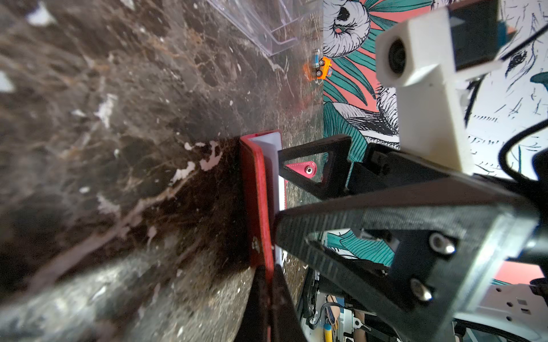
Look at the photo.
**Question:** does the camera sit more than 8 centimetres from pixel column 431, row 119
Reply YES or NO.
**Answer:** YES.

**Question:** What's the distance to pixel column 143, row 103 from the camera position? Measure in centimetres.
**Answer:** About 7.7 centimetres.

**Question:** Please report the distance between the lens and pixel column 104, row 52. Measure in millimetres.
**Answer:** About 65 millimetres.

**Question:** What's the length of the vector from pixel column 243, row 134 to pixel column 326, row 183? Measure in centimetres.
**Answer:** About 9.5 centimetres.

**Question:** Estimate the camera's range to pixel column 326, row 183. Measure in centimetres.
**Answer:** About 18.9 centimetres.

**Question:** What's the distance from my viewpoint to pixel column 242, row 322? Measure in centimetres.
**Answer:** About 6.2 centimetres.

